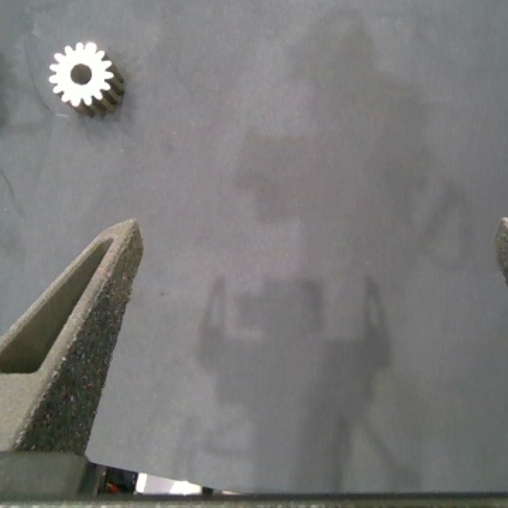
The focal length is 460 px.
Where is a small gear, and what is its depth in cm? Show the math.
Location: (89, 83)
Endpoints: (62, 100), (110, 61)
Size in pixels = √((110 - 62)² + (100 - 61)²) = 62 px
Physical size ≈ 4.1 cm
Depth = focal length · physical size / size in pixels = 460 · 4.1 / 62 = 30.4 cm
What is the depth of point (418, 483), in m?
0.316
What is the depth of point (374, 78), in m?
0.327
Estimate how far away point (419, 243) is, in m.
0.323
